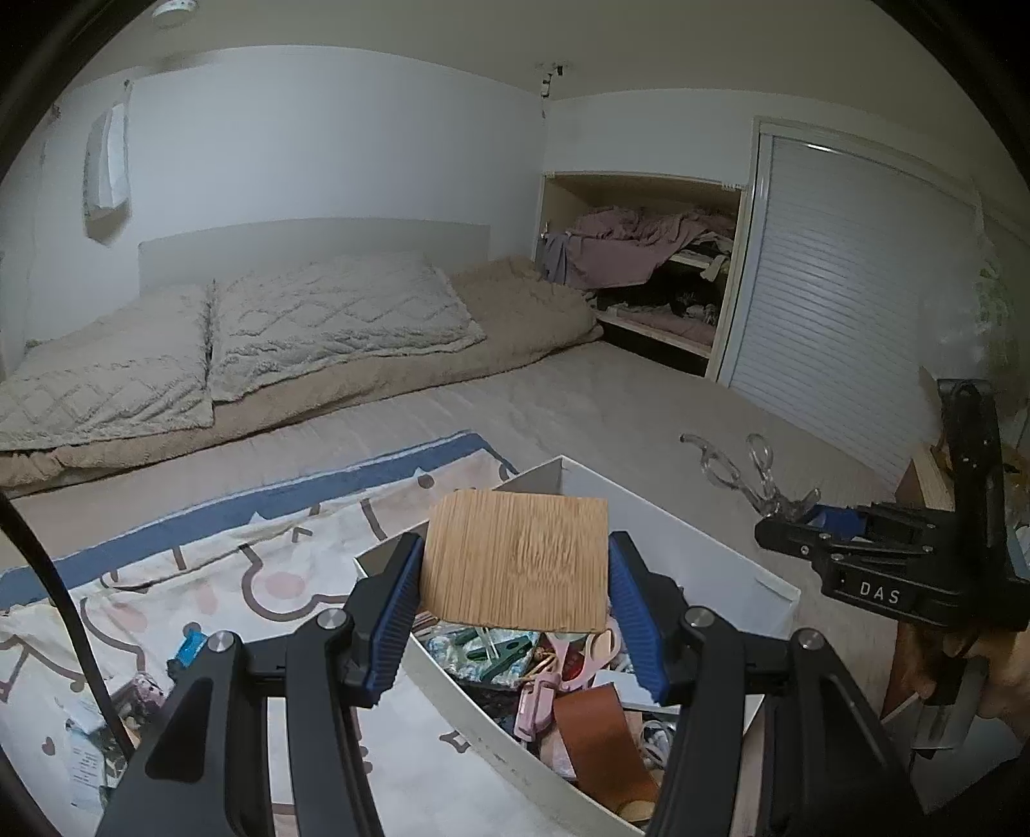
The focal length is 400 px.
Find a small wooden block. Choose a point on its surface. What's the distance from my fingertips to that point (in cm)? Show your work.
Where the fingertips would meet: at (511, 545), depth ≈ 13.1 cm
Small wooden block: at (509, 559), depth ≈ 11.0 cm
Ahead = object depth - fingertip depth = 11.0 - 13.1 = -2.1 cm
Right of the fingertips ≈ 0.0 cm
Down from the fingertips ≈ -0.1 cm
Straight-line distance = √(ahead² + right² + down²) = √((-2.1)² + 0.0² + (-0.1)²) = 2.1 cm
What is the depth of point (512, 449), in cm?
70.2
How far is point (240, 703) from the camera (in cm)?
4.9
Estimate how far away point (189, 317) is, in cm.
63.3
